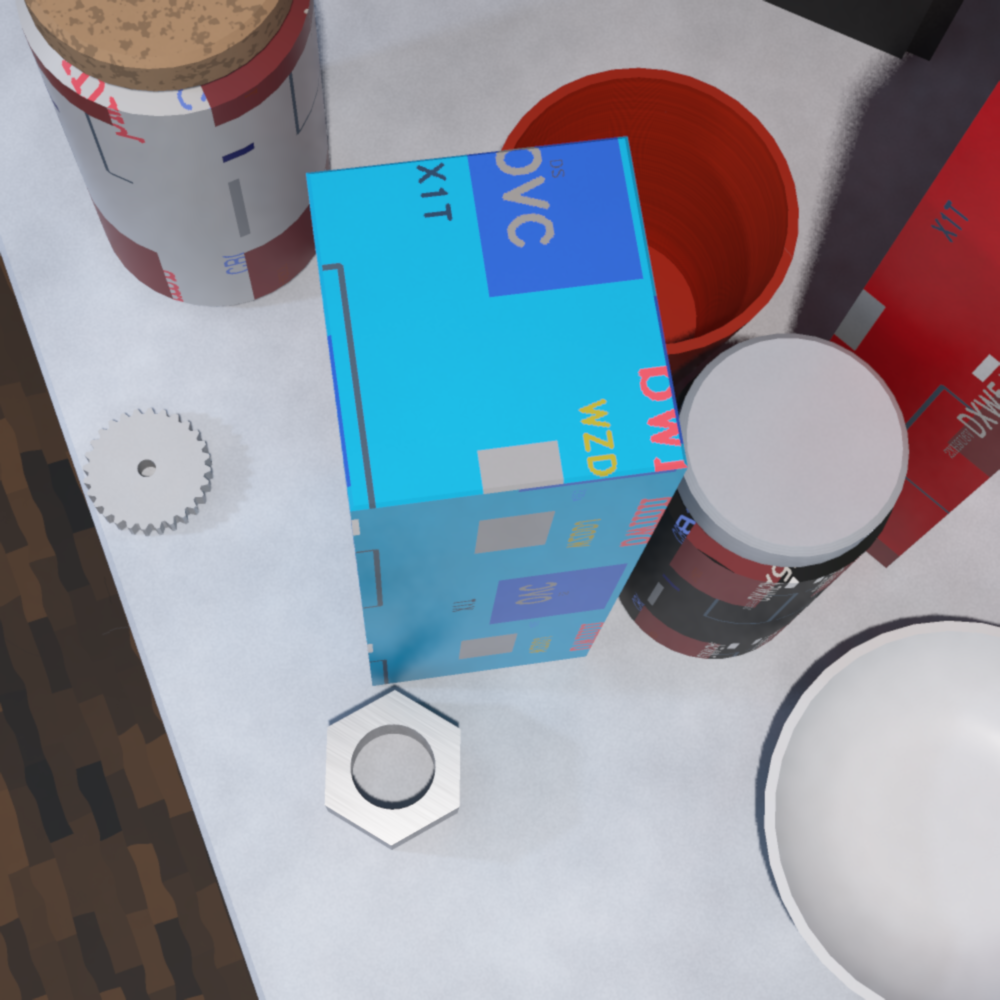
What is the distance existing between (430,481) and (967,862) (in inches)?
10.50

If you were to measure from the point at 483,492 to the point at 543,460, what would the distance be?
0.013 meters

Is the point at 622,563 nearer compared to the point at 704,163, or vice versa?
the point at 622,563

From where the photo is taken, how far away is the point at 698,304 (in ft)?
1.857

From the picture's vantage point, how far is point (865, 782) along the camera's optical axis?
53.2cm

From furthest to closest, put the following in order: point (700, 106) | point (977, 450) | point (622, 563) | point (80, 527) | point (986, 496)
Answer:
point (80, 527)
point (986, 496)
point (700, 106)
point (977, 450)
point (622, 563)

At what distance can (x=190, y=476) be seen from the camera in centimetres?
54.2

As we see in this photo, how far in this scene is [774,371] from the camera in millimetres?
428

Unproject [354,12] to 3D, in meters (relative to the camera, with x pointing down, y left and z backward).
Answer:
(-0.164, 0.049, -0.595)

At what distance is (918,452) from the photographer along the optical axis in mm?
472

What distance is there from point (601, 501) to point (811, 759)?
0.195 metres

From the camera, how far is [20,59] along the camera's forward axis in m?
0.585

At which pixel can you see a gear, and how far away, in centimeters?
(141, 452), 54.3 centimeters

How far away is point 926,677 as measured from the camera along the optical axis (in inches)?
20.95

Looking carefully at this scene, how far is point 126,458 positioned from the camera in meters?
0.542

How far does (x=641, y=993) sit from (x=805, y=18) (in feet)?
1.069

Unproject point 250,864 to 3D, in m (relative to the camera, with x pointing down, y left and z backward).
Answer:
(0.107, 0.073, -0.520)

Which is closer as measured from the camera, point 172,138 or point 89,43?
point 89,43

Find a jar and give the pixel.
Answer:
(768, 493)
